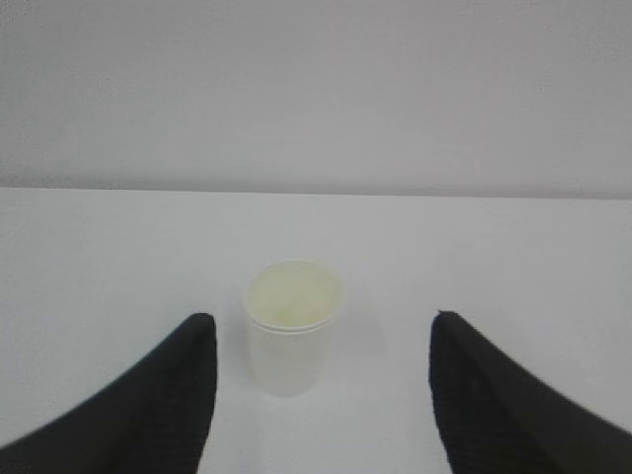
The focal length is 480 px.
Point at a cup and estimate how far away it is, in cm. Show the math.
Pixel: (292, 300)
Edge pixels: (266, 390), (304, 261)
Span in pixels = √((304 - 266)² + (390 - 261)²) = 134 px
True span ≈ 10.0 cm
Depth = focal length × true span / span in pixels = 480 × 10.0 / 134 = 35.8 cm
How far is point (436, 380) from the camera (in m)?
0.109
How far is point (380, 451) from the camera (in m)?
0.337
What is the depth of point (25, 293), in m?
0.417
